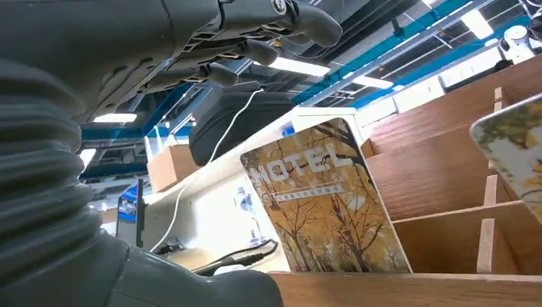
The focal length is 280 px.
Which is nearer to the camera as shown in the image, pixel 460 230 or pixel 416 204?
pixel 460 230

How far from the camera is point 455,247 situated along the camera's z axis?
9.5 cm

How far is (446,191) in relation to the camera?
0.511 feet

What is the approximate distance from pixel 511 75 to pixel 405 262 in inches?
6.33

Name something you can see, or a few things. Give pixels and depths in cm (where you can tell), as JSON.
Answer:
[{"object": "box", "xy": [447, 180], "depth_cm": 15.5}, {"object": "hotel card", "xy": [326, 205]}]

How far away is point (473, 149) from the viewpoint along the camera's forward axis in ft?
0.48

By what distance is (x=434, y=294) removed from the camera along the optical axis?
76mm

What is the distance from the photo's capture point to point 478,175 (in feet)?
0.47

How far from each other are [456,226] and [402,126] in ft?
0.47

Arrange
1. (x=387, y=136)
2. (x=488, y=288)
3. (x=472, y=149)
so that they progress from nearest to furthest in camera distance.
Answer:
(x=488, y=288), (x=472, y=149), (x=387, y=136)

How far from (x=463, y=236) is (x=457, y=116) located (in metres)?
0.13

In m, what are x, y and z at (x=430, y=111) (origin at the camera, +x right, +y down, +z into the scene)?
(0.115, -0.035, 0.205)

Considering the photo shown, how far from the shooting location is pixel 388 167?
181 millimetres

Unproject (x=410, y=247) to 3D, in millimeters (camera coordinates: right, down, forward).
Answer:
(51, 34, 105)

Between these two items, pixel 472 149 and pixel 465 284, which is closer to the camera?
pixel 465 284

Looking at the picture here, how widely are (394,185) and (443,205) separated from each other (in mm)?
30

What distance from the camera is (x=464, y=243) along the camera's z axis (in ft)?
0.30

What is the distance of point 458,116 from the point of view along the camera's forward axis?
18.9 centimetres
